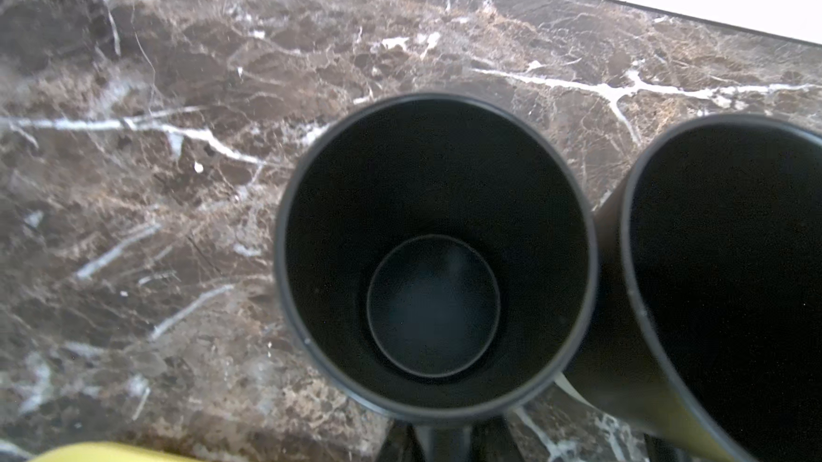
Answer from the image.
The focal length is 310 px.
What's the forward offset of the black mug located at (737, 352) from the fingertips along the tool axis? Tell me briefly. About 2.8 cm.
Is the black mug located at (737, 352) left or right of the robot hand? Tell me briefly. Right, as far as I can tell.
